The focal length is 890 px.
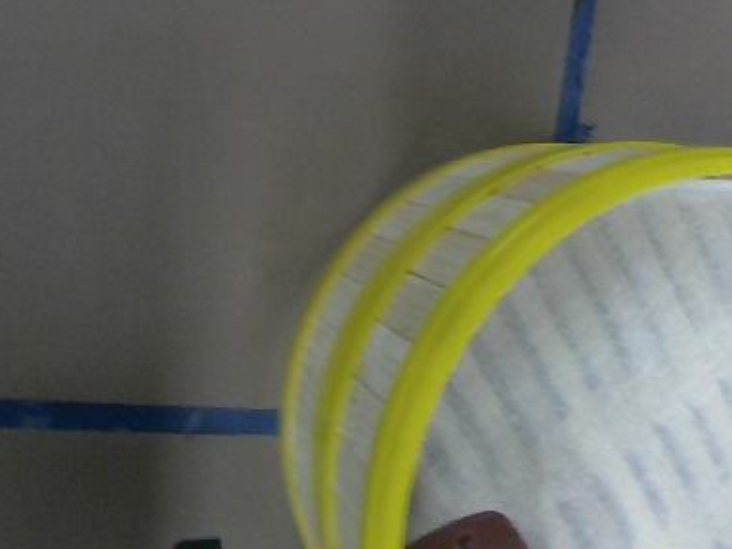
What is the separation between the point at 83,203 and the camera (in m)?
0.314

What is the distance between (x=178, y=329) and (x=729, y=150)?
0.198 m

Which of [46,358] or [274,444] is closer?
[46,358]

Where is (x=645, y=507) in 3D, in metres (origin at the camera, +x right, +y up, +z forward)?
(0.091, -0.076, 0.286)

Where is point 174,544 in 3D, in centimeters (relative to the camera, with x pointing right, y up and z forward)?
(-7.1, -10.0, 33.9)

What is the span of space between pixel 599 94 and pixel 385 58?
94mm

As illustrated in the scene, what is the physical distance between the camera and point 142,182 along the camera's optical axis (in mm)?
318

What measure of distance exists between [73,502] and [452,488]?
0.145m

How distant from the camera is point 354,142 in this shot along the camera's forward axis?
1.103 ft

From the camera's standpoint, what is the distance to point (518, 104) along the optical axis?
0.352m

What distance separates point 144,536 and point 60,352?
75 millimetres

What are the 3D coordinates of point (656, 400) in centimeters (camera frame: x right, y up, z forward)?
(9.3, -4.1, 28.1)

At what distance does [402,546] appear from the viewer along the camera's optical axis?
244 mm

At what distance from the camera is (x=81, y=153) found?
12.25 inches

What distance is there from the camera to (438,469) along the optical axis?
0.261 meters

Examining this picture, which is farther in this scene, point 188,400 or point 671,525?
point 188,400

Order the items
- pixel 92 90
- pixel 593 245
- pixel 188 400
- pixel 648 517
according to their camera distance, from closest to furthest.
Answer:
pixel 593 245, pixel 648 517, pixel 92 90, pixel 188 400

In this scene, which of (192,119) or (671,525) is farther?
(192,119)

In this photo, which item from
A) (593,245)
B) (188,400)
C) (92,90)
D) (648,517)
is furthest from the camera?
(188,400)

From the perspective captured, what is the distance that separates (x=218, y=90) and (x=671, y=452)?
200 millimetres

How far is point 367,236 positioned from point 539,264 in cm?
8.6

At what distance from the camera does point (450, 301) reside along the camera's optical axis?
0.750ft

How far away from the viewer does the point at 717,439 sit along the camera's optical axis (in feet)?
0.951
